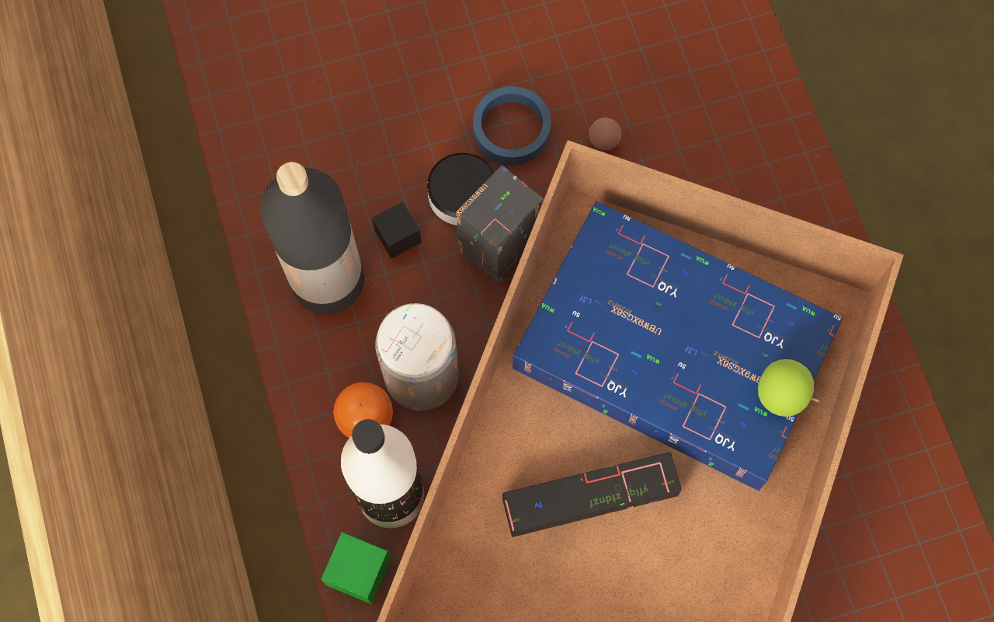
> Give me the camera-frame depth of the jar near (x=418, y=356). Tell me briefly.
Looks like 1.55 m.
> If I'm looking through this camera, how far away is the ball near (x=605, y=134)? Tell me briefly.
1.75 m or so.
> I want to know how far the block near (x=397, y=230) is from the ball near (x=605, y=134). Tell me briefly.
About 0.28 m, straight-line.
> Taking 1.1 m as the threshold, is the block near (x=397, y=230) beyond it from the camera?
Yes.
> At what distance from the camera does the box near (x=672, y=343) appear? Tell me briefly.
1.65 m.
